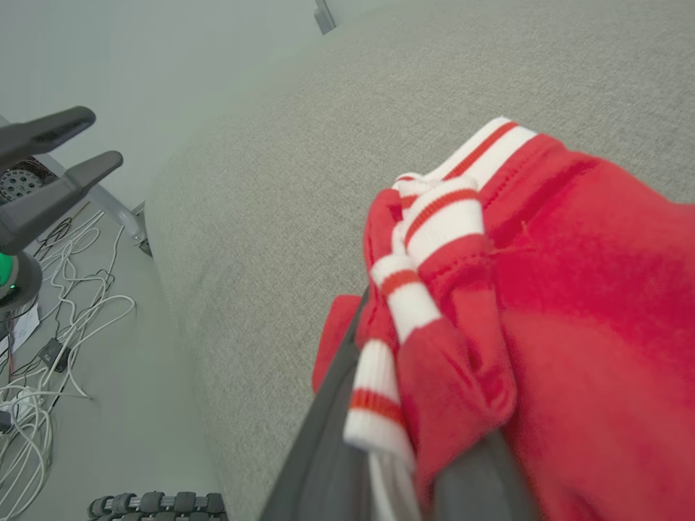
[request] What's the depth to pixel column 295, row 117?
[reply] Its depth is about 38.2 cm.
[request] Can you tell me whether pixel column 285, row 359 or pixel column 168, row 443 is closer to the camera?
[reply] The nearer one is pixel column 285, row 359.
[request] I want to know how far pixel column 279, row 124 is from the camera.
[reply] Roughly 39.0 cm.
